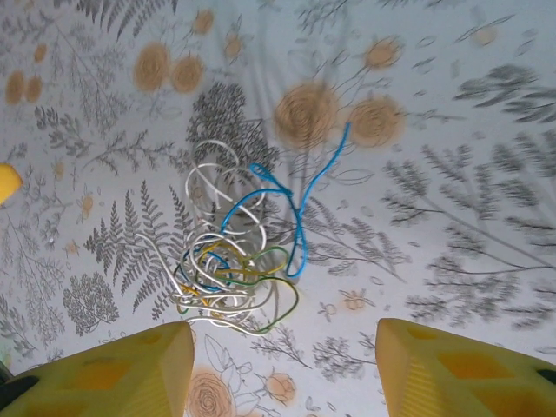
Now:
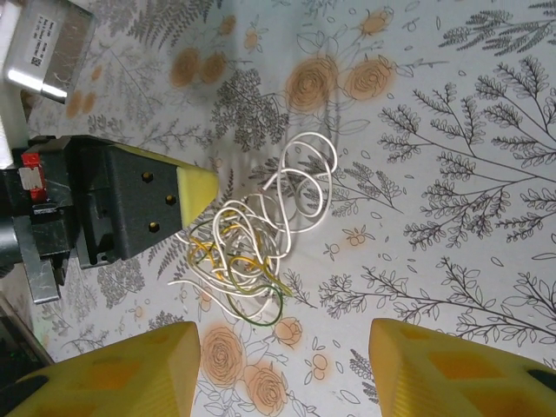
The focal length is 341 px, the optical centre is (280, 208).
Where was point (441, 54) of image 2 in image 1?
[457, 108]
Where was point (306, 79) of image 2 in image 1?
[299, 109]
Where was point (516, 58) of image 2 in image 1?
[539, 129]
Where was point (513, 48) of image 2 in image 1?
[537, 116]
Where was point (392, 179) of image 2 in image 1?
[395, 244]
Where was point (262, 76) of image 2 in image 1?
[247, 96]
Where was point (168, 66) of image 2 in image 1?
[132, 61]
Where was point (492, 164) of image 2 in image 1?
[503, 245]
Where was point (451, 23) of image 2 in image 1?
[470, 72]
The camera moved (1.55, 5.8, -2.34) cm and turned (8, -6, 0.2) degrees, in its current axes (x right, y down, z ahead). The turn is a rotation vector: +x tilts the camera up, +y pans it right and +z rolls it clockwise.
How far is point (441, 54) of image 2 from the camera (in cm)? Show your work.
Match in image 1: (457, 108)
Lens distortion: small
Without the rotation = (457, 108) rotated by (-8, 6, -0.2) degrees = (498, 153)
Disparity in y = 153 - 54 = 99 px
Pixels from centre = 153 - 208 = -55 px
Depth = (focal length * move down - pixels from centre * move ahead) / disparity = (341 * 5.8 - (-55) * (-2.34)) / 99 = (1977.8 - 128.7) / 99 = 1849.1 / 99 = 18.7 cm
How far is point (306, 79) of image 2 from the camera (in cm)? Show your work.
Match in image 1: (299, 109)
Lens distortion: small
Without the rotation = (299, 109) rotated by (-8, 6, -0.2) degrees = (334, 158)
Disparity in y = 158 - 79 = 79 px
Pixels from centre = 158 - 208 = -50 px
Depth = (focal length * move down - pixels from centre * move ahead) / disparity = (341 * 5.8 - (-50) * (-2.34)) / 79 = (1977.8 - 117) / 79 = 1860.8 / 79 = 23.6 cm
